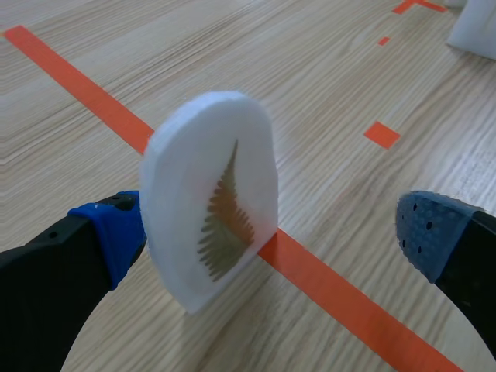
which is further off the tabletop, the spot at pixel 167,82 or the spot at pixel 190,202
the spot at pixel 190,202
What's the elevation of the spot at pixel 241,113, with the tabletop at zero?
9.0 centimetres
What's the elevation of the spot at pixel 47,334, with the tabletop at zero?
8.1 centimetres
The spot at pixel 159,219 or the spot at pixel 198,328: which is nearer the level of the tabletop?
the spot at pixel 198,328
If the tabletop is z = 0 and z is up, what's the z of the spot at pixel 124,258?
6.2 centimetres
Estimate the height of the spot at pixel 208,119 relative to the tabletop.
9.6 centimetres
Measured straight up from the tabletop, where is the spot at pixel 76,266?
8.1 centimetres
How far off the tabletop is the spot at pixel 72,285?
7.9 centimetres
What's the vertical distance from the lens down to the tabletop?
15.7 centimetres
